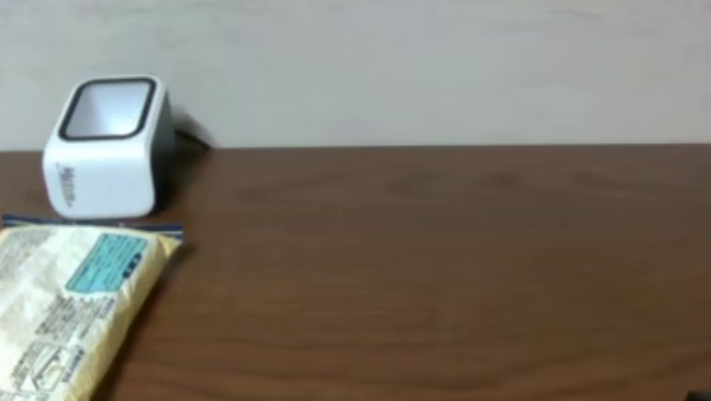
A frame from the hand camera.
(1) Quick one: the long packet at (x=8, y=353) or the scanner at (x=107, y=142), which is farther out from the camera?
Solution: scanner
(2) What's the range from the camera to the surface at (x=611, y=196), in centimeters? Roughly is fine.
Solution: 50
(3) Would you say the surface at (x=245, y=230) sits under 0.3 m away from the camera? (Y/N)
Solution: N
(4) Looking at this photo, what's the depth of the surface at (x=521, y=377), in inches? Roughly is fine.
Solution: 13
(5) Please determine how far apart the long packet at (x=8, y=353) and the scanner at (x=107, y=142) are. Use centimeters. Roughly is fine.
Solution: 21
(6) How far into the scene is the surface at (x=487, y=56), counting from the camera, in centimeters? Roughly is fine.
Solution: 57
